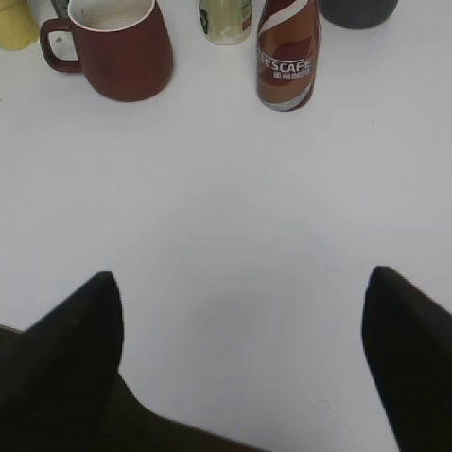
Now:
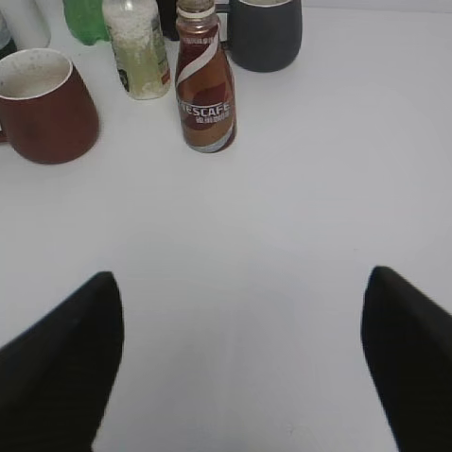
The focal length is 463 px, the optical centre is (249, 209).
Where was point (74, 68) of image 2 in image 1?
[156, 3]
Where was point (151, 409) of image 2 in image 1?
[191, 362]
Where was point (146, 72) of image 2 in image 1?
[227, 15]
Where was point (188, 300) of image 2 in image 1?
[240, 261]
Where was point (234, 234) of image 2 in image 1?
[296, 200]
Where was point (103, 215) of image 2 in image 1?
[167, 161]
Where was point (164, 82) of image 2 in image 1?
[244, 28]
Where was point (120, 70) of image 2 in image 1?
[201, 10]
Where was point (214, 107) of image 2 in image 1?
[294, 63]
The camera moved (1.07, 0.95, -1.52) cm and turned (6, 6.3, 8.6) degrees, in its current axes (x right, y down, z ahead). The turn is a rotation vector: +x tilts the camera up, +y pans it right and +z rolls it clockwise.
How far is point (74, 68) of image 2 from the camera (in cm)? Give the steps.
In image 1: (156, 3)
Lens distortion: small
With the camera's turn undone = (156, 3) rotated by (-6, -6.3, -8.6) degrees = (80, 73)
Disparity in x = 80 - 74 = 6 px, too small to triangulate
Depth ≈ 43.5 cm
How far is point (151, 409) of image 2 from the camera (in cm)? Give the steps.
In image 1: (191, 362)
Lens distortion: small
With the camera's turn undone = (191, 362) rotated by (-6, -6.3, -8.6) degrees = (164, 433)
Disparity in y = 433 - 409 = 24 px
Pixels from centre = 433 - 209 = 224 px
Depth = (focal length * move down - pixels from centre * move ahead) / disparity = (463 * 0.95 - 224 * (-1.52)) / 24 = (439.85 - (-340.48)) / 24 = 780.33 / 24 = 32.5 cm
